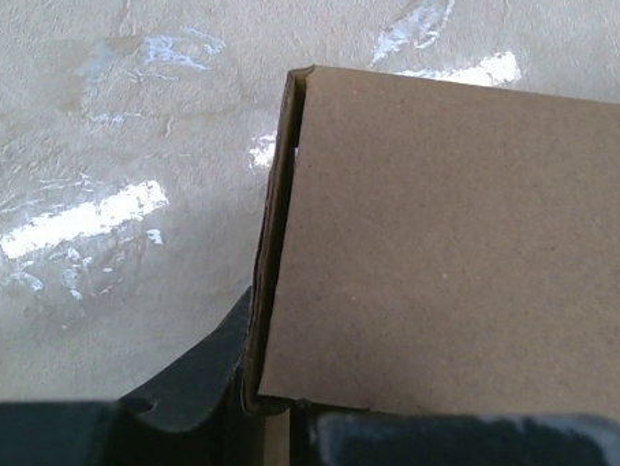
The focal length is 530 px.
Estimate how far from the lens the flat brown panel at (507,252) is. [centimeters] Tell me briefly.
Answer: Seen from the camera, the flat brown panel at (507,252) lies at a depth of 7.6cm.
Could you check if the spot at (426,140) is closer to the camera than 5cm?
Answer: No.
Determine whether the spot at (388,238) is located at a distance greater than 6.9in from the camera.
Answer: No.
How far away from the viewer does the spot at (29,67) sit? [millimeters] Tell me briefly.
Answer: From where the picture was taken, the spot at (29,67) is about 159mm away.
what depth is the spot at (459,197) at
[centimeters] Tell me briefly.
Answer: The camera sees the spot at (459,197) at a depth of 7.9cm.
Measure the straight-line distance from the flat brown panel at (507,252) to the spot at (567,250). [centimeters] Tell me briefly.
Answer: Straight-line distance, the flat brown panel at (507,252) to the spot at (567,250): 0.9cm.
